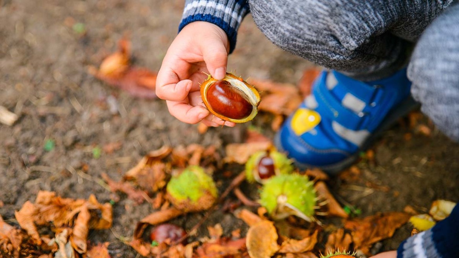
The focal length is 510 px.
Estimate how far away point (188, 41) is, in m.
0.375
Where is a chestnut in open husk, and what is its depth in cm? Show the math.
Position in the image: (230, 98)
Opposite edges: (200, 87), (257, 109)
Span in the image = sqrt((257 - 200)**2 + (109 - 87)**2) = 61 px
Actual span ~ 4.6 cm
Depth = focal length * actual span / span in the image = 510 * 4.6 / 61 = 38.5 cm
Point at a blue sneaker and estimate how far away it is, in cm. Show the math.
Position in the image: (342, 120)
Opposite edges: (280, 150), (409, 81)
Span in the image = sqrt((409 - 280)**2 + (150 - 81)**2) = 146 px
Actual span ~ 13.5 cm
Depth = focal length * actual span / span in the image = 510 * 13.5 / 146 = 47.2 cm
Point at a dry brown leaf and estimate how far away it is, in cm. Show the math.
Position in the image: (126, 73)
Opposite edges: (103, 60), (155, 93)
Span in the image = sqrt((155 - 103)**2 + (93 - 60)**2) = 62 px
Actual span ~ 6.8 cm
Depth = focal length * actual span / span in the image = 510 * 6.8 / 62 = 55.9 cm
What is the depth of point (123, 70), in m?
0.569
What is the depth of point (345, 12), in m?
0.342
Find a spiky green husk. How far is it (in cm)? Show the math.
Position in the image: (290, 193)
Opposite edges: (261, 191), (316, 197)
Span in the image = sqrt((316 - 261)**2 + (197 - 191)**2) = 55 px
Actual span ~ 4.5 cm
Depth = focal length * actual span / span in the image = 510 * 4.5 / 55 = 41.7 cm
